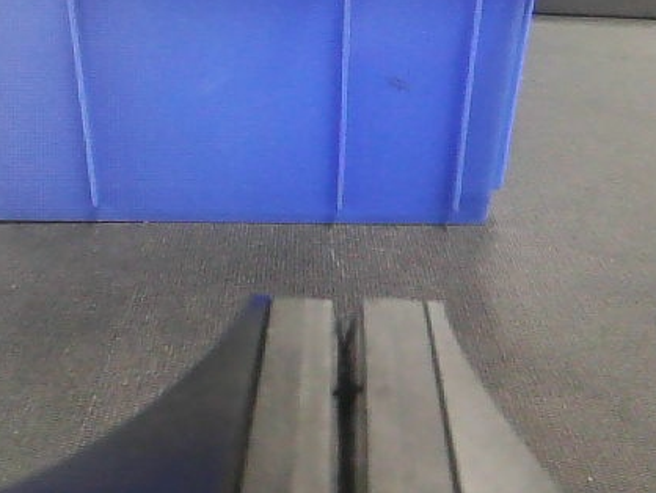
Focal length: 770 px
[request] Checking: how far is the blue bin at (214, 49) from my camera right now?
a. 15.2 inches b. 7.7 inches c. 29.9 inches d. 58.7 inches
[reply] a
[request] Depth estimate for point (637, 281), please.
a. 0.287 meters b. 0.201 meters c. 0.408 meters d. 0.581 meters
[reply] c
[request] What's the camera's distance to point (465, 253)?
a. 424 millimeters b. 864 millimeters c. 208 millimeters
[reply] a
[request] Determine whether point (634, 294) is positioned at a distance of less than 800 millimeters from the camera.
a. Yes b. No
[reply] a
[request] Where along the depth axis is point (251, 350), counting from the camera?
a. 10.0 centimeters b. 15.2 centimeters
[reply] a
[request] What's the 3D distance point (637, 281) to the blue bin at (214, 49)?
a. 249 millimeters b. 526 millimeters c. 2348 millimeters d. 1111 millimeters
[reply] a
